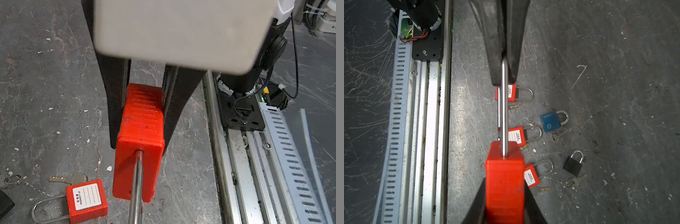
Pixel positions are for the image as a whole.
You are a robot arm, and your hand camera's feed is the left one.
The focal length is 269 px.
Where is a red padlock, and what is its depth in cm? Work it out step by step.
Pixel: (140, 140)
Opposite edges: (117, 139), (164, 147)
Span in pixels = √((164 - 117)² + (147 - 139)²) = 48 px
True span ≈ 1.9 cm
Depth = focal length × true span / span in pixels = 269 × 1.9 / 48 = 10.6 cm
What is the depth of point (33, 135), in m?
0.40
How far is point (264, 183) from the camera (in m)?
0.38
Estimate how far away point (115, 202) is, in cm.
34.1
